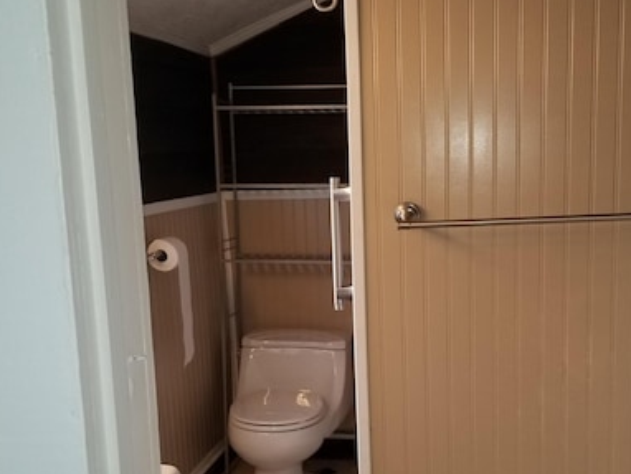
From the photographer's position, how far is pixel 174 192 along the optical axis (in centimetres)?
321

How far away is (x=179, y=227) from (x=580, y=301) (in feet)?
6.11

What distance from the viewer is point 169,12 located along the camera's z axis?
2.90 meters

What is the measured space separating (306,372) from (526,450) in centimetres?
165

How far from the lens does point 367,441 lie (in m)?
1.98

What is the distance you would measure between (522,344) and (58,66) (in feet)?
4.77

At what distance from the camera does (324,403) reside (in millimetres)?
3286

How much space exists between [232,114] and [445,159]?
195 cm

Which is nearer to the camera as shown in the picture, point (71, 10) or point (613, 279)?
point (71, 10)

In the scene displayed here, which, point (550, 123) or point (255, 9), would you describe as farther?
point (255, 9)

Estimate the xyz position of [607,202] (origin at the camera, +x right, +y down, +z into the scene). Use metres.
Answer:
(0.66, -0.08, 1.79)

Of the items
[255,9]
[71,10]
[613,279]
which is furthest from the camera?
[255,9]

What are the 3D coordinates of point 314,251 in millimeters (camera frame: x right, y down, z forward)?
(-2, 71, 3679)

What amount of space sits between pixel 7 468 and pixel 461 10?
1462 mm

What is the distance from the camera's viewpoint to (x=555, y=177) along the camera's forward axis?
1.82 m

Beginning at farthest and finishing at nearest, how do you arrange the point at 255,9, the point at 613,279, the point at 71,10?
the point at 255,9 → the point at 613,279 → the point at 71,10

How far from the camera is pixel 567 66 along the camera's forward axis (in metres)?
1.79

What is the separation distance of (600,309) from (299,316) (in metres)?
2.07

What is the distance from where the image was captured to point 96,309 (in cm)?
69

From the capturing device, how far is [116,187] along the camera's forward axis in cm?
72

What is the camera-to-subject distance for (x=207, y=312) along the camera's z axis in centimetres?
357

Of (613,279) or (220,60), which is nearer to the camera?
(613,279)

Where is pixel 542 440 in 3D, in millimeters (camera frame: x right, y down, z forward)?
(555, 496, 1887)
